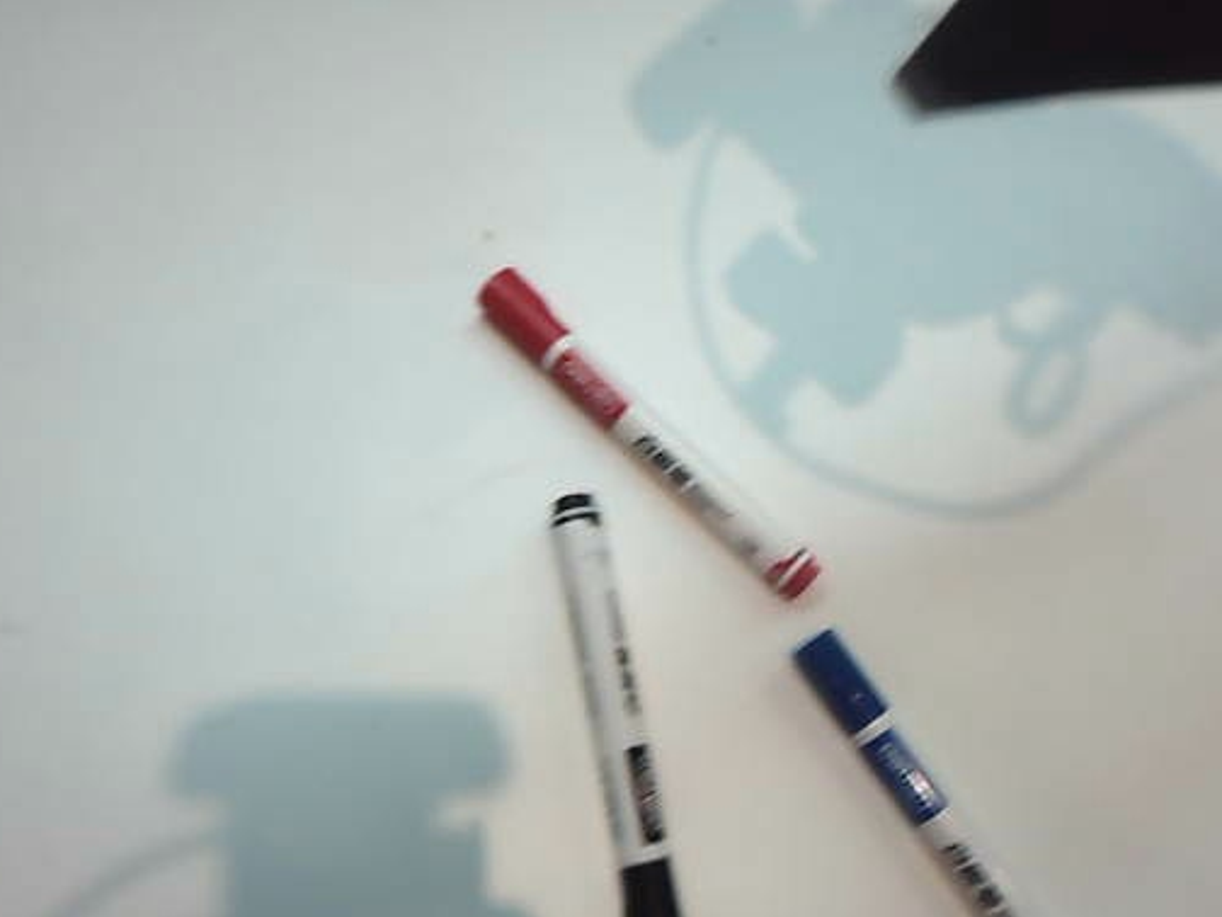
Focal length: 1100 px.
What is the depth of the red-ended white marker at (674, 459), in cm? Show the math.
Real size ≈ 14.3 cm
Opposite edges: (487, 281), (807, 585)
Apparent size = √((807 − 487)² + (585 − 281)²) = 441 px
Depth = focal length × real size ÷ apparent size = 1100 × 14.3 ÷ 441 = 35.7 cm
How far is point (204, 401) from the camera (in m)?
0.349
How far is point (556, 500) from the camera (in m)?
0.346
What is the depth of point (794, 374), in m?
0.379
